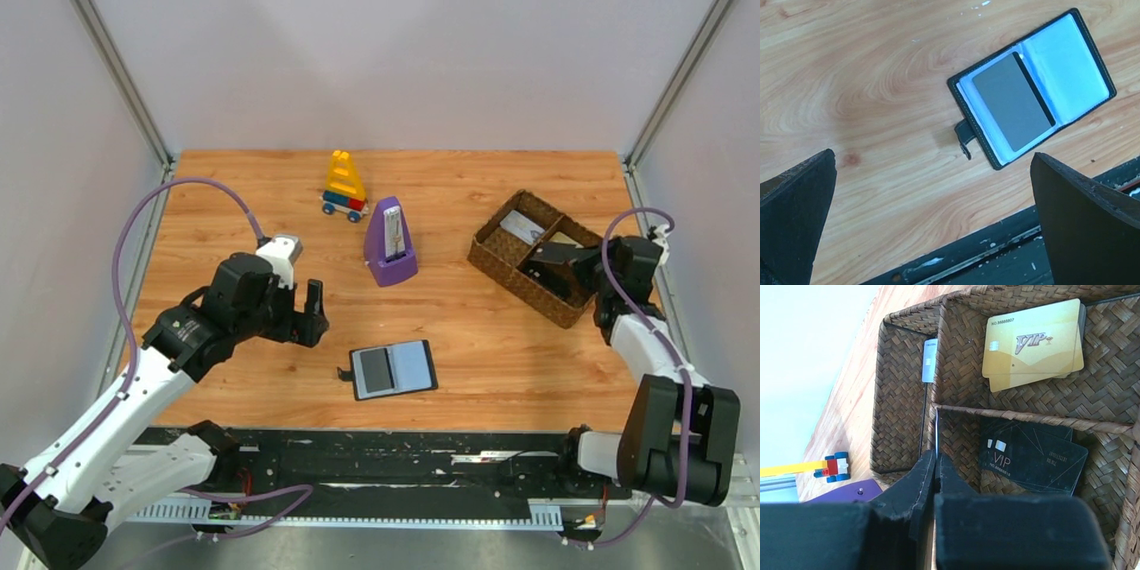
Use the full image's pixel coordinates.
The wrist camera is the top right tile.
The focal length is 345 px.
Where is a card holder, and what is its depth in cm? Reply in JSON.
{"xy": [1070, 56], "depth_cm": 34.8}
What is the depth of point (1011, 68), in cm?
33.5
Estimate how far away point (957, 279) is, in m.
0.348
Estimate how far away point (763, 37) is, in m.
0.296
